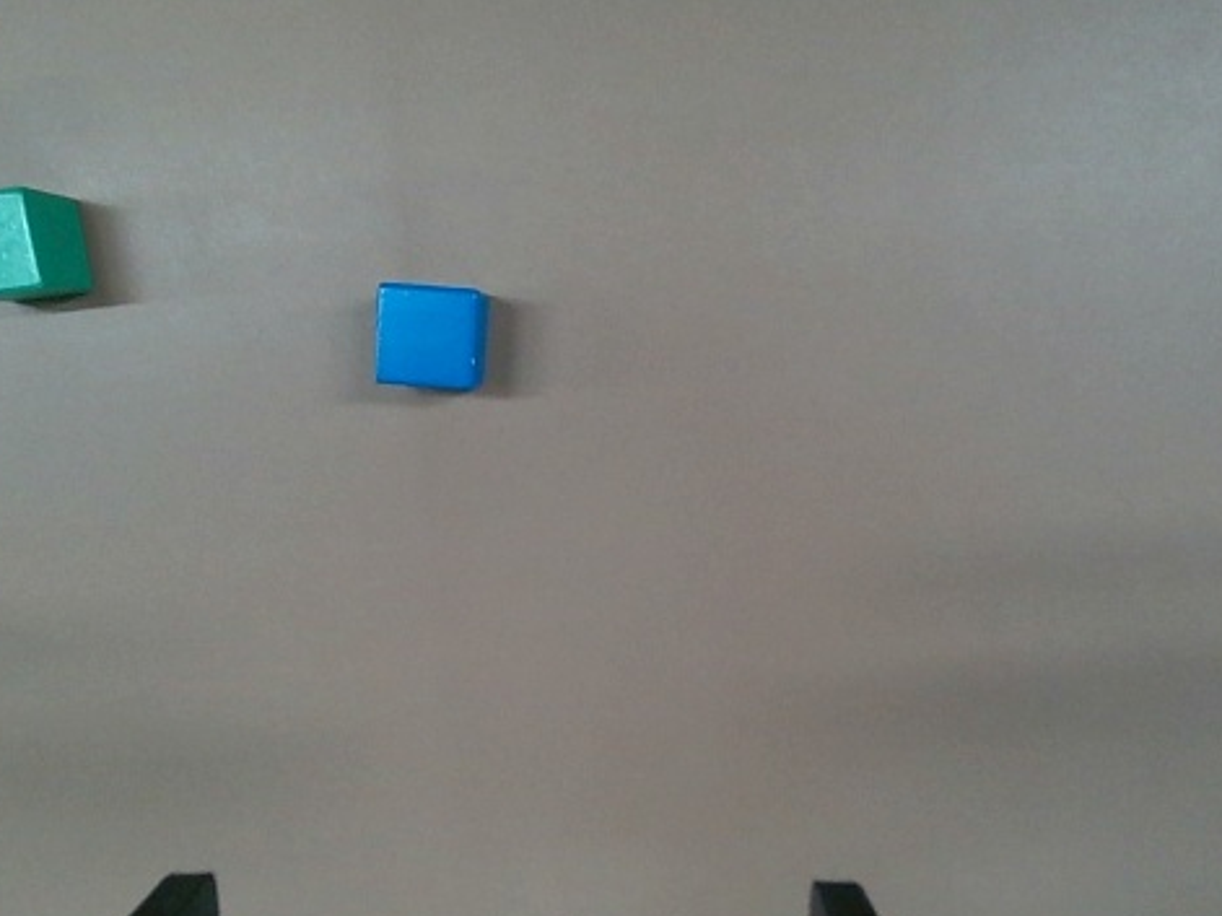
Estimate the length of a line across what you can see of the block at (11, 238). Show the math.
Real size ≈ 5.4 cm
Edge pixels: (5, 187), (18, 298)
Size in pixels = √((18 - 5)² + (298 - 187)²) = 112 px
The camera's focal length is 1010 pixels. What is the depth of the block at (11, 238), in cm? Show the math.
Depth = focal length × real size / size in pixels = 1010 × 5.4 / 112 = 48.7 cm
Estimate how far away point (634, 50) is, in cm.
50.9
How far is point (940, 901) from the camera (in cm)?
59.0
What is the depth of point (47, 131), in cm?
53.1
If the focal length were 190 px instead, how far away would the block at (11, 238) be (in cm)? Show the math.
Depth = focal length × real size / size in pixels = 190 × 5.4 / 112 = 9.2 cm
